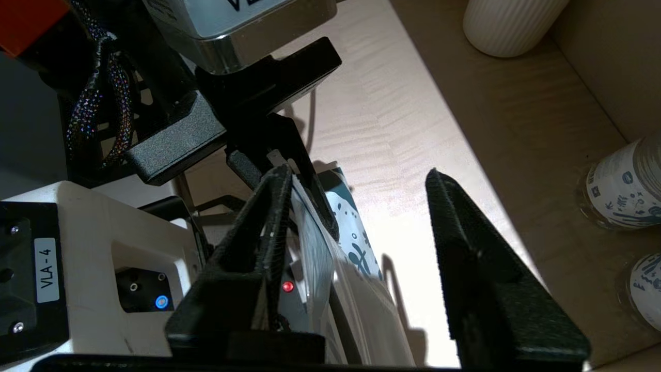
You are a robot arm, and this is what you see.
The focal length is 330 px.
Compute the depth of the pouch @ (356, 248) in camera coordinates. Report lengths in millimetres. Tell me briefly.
Its depth is about 205 mm.
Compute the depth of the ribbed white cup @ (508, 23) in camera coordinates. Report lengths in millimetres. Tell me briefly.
Its depth is about 338 mm.
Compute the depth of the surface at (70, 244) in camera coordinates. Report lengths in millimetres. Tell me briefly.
Its depth is about 221 mm.
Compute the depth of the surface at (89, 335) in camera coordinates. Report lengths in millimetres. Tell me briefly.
Its depth is about 209 mm.
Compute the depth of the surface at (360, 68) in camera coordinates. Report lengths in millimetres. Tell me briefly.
Its depth is about 395 mm.
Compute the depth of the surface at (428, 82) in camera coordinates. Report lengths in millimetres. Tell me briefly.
Its depth is about 382 mm.
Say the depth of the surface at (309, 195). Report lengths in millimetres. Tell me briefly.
The depth is 176 mm.
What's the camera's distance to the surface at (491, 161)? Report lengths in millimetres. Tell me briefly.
Close to 346 mm.
